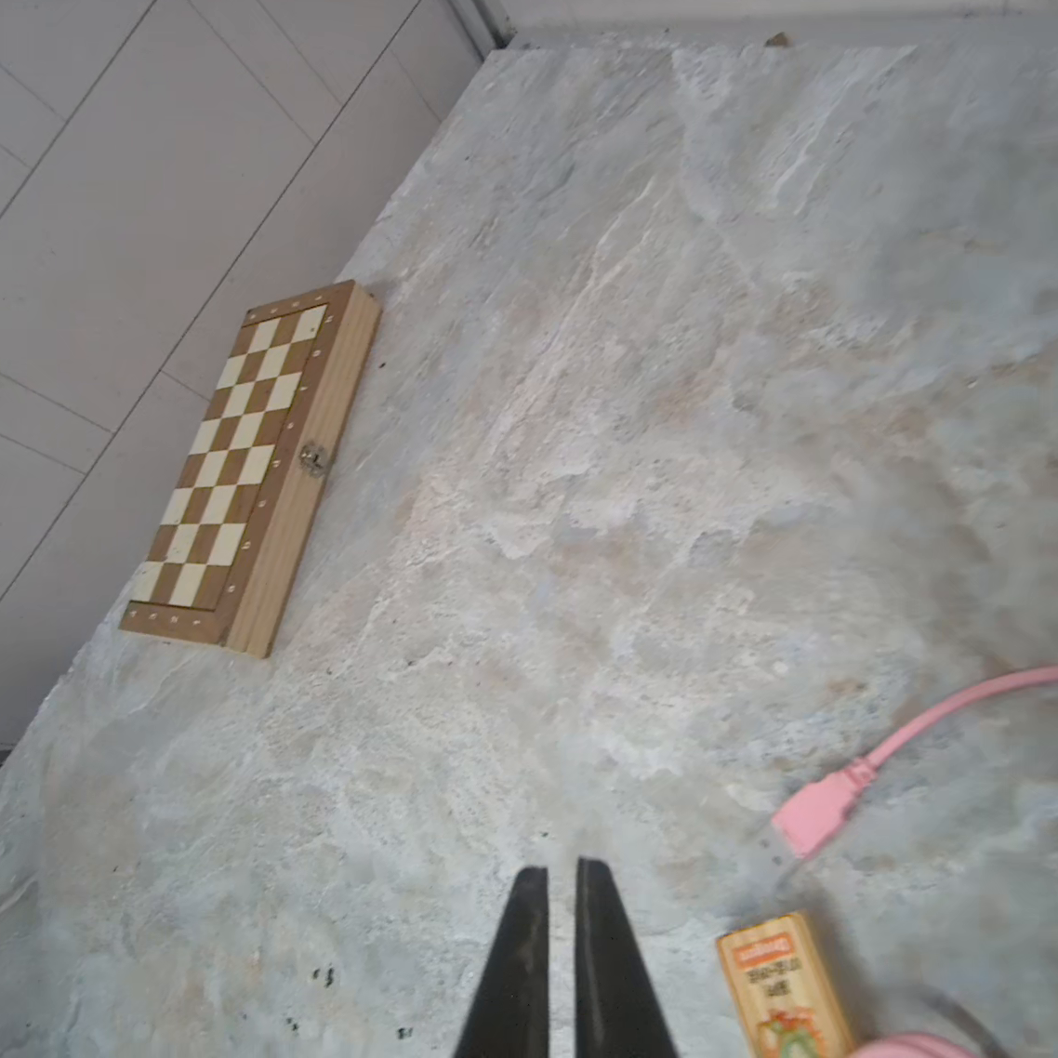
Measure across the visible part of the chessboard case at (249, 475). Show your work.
True size ≈ 23.5 cm
Edge pixels: (192, 641), (314, 291)
Size in the image = √((314 − 192)² + (641 − 291)²) = 371 px
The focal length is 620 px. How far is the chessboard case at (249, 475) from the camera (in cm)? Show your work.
Depth = focal length × true size / size in the image = 620 × 23.5 / 371 = 39.3 cm
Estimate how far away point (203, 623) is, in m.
0.368
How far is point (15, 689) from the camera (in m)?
0.533
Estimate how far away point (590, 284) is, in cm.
35.3
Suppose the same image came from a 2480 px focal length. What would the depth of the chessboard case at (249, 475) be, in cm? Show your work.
Depth = focal length × true size / size in the image = 2480 × 23.5 / 371 = 157.1 cm
